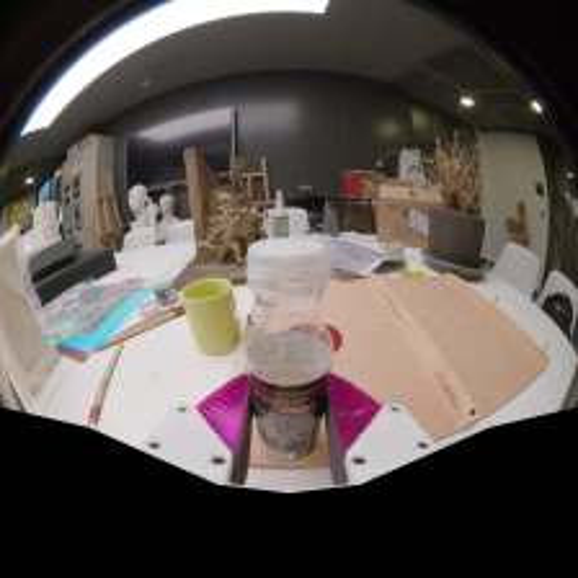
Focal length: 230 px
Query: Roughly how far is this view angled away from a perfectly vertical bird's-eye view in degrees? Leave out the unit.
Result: 66
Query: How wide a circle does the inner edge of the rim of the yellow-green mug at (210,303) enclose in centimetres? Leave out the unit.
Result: 7.3
